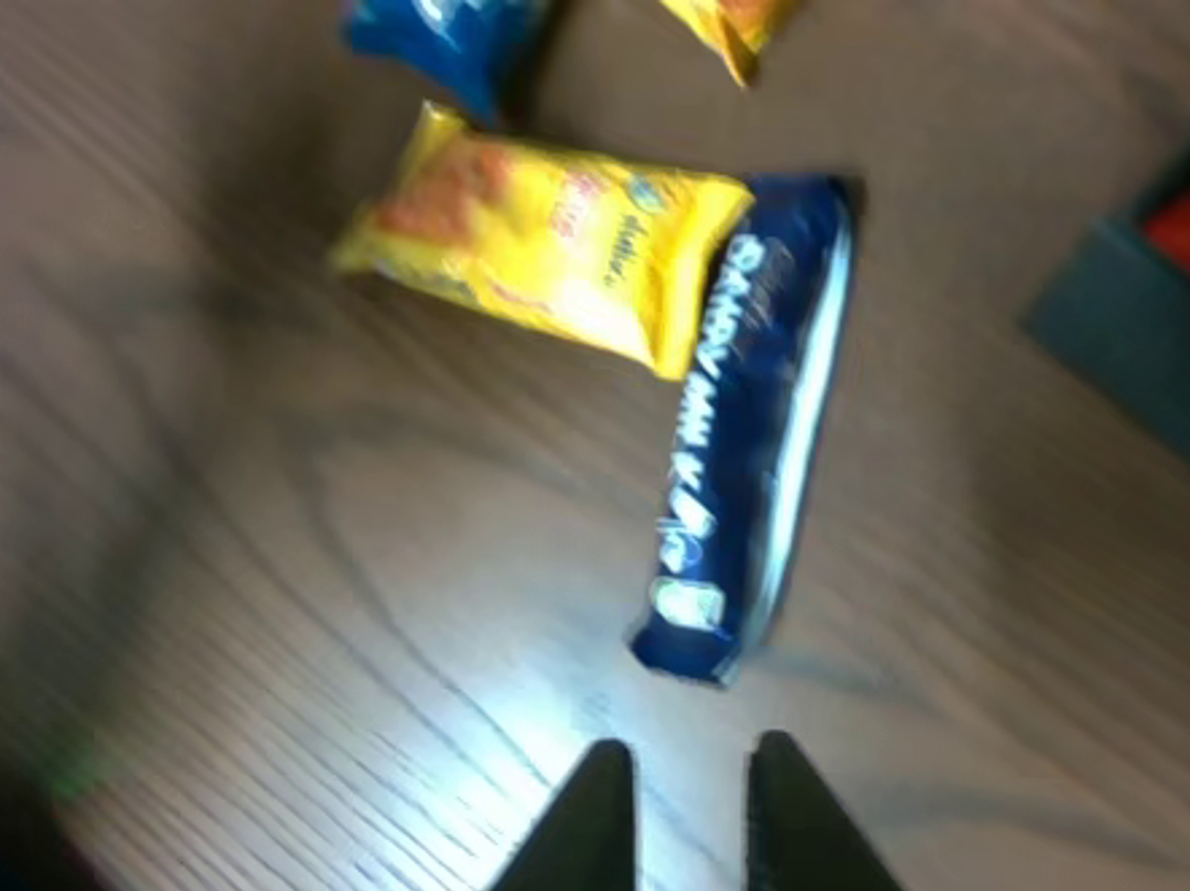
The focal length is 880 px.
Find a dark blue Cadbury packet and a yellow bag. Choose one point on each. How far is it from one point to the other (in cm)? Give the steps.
Dark blue Cadbury packet: at (784, 259), depth ≈ 24.4 cm
Yellow bag: at (564, 240), depth ≈ 24.7 cm
Gap across the image ≈ 6.2 cm
Depth gap = 24.7 − 24.4 = 0.3 cm
Distance = √(gap across the image² + depth gap²) = √(6.2² + 0.3²) = 6.2 cm
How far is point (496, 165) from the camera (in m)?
0.25
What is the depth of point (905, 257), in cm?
26.1
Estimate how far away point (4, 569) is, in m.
0.29
